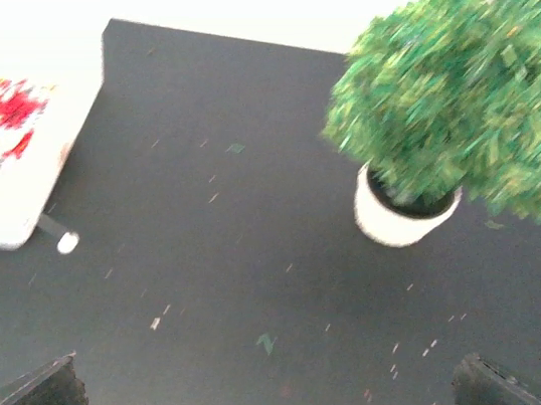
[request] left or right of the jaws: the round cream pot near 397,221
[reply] right
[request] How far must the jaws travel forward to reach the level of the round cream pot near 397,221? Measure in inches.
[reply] 11.8 inches
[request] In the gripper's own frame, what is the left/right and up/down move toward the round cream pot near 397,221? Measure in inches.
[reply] right: 5.3 inches and down: 3.4 inches
